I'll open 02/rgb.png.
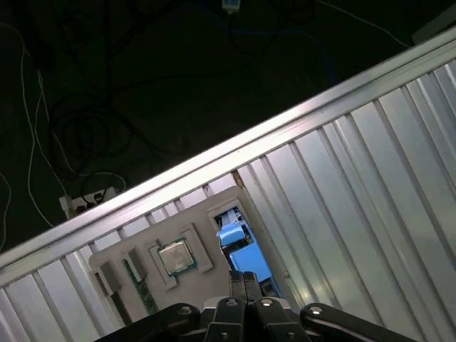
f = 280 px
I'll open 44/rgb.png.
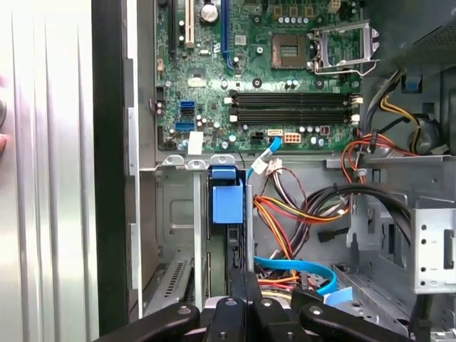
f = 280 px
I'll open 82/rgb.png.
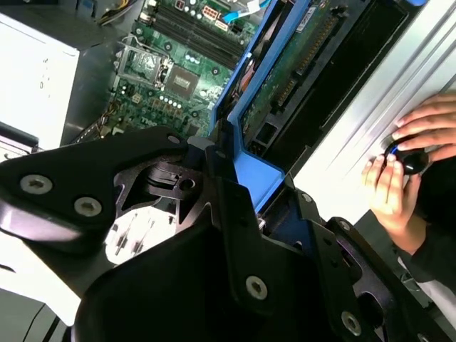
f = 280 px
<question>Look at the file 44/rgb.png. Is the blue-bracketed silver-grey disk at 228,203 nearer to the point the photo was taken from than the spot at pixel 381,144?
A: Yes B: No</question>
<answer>A</answer>
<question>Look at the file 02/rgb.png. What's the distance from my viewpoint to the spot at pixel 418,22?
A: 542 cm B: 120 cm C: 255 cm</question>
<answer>B</answer>
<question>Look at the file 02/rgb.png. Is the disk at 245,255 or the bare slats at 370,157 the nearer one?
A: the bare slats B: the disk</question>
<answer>B</answer>
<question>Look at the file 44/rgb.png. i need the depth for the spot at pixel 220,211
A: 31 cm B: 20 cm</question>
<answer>B</answer>
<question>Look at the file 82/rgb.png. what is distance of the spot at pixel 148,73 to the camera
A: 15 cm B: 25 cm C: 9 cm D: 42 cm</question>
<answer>D</answer>
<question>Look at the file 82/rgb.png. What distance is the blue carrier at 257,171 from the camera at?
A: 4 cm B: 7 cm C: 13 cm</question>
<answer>C</answer>
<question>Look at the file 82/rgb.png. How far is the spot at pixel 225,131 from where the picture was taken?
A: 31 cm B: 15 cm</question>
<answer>B</answer>
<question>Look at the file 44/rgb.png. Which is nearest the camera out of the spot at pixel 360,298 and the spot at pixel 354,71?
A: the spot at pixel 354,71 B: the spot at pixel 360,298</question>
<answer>B</answer>
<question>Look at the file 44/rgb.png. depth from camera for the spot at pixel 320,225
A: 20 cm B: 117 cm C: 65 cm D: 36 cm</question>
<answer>D</answer>
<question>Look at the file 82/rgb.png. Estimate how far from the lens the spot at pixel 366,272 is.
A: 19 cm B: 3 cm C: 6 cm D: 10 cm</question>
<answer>D</answer>
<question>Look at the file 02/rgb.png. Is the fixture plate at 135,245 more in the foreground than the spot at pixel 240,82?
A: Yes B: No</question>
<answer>A</answer>
